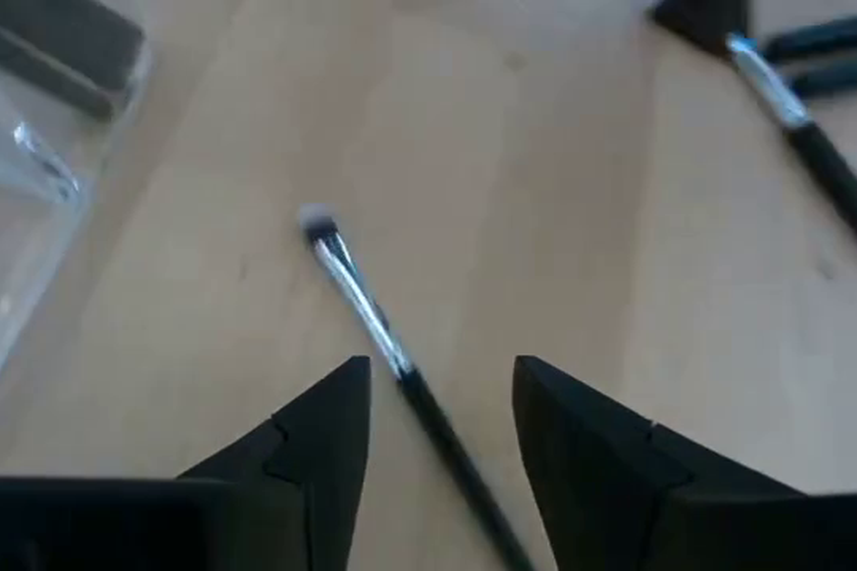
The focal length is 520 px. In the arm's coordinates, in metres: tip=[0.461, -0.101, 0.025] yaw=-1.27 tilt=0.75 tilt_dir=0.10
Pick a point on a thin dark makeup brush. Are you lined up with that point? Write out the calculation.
Thin dark makeup brush: pixel (364, 311)
Where the gripper would land if it went straight down: (400, 402)
Gap right in the picture ~ -0.010 m
Gap up in the picture ~ 0.024 m
Picture right, in the arm's axes = (cos(yaw), sin(yaw)) = (cos(-1.27), sin(-1.27)) = (0.296, -0.955)
Picture up, in the arm's axes = (-sin(yaw), cos(yaw)) = (0.955, 0.296)
Move = gap right * picture right + gap up * picture up = -0.010 * (0.296, -0.955) + 0.024 * (0.955, 0.296) = (0.020, 0.017) m
Target = tip + move = (0.461, -0.101) + (0.020, 0.017) = (0.481, -0.084) m
Length of the move = sqrt(0.020**2 + 0.017**2) = 0.026 m
Lined up (within 0.02 m)? 0.026 >= 0.02, so no
